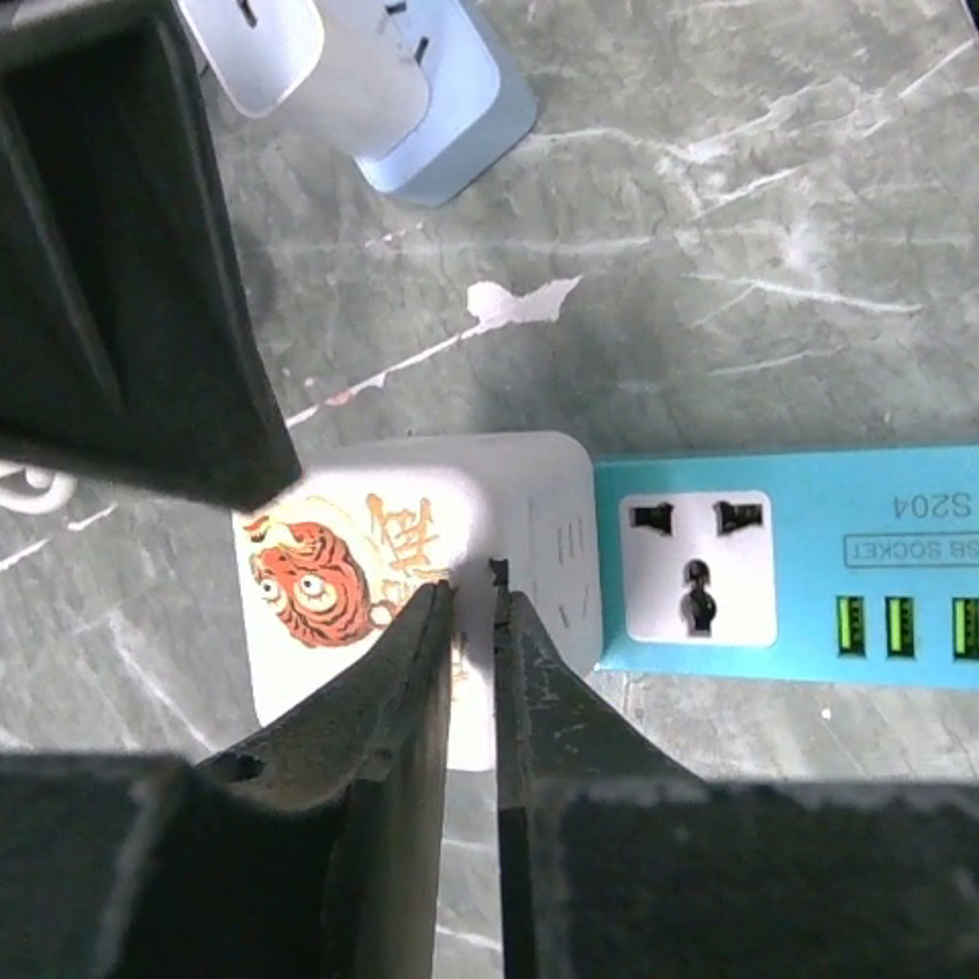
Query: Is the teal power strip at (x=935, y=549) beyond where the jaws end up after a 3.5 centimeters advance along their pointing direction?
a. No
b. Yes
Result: a.
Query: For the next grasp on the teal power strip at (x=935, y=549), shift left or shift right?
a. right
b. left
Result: a.
